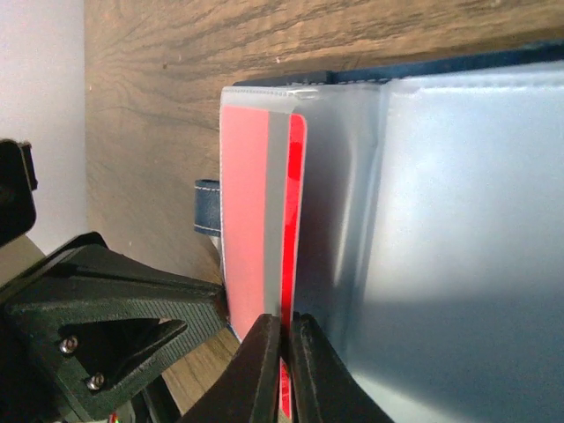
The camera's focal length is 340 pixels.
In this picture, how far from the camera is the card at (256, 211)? 4.0 in
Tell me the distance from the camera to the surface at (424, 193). 2.7 in
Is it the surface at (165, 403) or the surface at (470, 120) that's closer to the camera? The surface at (470, 120)
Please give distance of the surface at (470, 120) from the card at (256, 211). 2.3 in
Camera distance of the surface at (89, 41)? 17.1 in
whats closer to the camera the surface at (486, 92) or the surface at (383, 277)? The surface at (486, 92)
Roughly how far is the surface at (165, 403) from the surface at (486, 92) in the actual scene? 11.5 in
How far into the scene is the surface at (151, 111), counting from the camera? 9.3 in
